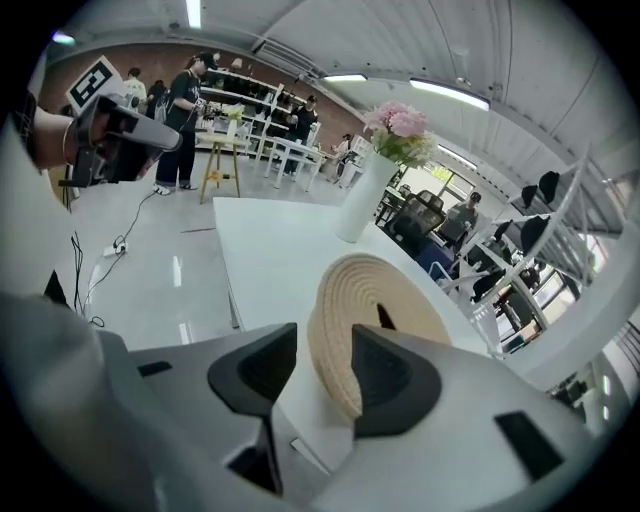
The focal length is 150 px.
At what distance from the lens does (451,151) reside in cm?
272.5

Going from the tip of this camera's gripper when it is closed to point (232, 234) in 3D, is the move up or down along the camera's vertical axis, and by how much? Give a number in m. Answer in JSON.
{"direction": "up", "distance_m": 0.087}

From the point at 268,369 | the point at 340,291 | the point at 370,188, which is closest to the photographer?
the point at 268,369

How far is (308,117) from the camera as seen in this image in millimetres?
2089

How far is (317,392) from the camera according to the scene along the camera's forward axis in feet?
0.45

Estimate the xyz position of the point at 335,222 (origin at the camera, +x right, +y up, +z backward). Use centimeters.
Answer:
(3.1, 8.7, -43.4)

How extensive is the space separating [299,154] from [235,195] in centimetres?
171.9

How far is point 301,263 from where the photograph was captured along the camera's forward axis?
0.945 feet

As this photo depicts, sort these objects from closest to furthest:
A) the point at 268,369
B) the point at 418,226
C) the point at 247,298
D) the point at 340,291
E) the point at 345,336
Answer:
the point at 268,369, the point at 345,336, the point at 340,291, the point at 247,298, the point at 418,226

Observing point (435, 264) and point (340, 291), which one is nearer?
point (340, 291)

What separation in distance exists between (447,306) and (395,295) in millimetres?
419

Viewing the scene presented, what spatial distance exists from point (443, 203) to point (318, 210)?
5.525 feet

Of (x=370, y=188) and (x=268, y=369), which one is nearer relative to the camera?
(x=268, y=369)

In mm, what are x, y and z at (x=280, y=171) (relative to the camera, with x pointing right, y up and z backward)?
(-736, 1345, -2287)

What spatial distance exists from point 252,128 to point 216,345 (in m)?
4.49

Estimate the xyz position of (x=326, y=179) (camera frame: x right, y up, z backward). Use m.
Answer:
(0.056, 2.318, -4.534)

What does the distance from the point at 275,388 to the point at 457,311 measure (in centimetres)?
63.7

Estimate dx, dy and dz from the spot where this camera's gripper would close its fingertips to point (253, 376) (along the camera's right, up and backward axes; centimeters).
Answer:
(-2.8, -0.9, 4.8)

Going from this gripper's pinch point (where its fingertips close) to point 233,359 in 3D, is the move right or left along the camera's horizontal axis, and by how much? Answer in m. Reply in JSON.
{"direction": "left", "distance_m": 0.036}

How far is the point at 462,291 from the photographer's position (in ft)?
3.46

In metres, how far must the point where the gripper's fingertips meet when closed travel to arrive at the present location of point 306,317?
0.11

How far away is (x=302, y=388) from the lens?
0.14 metres

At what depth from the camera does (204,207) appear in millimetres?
1363

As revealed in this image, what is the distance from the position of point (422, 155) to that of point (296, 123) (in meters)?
2.89

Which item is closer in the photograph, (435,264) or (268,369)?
(268,369)

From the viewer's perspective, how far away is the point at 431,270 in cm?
137.3

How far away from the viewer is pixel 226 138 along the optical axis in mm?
1144
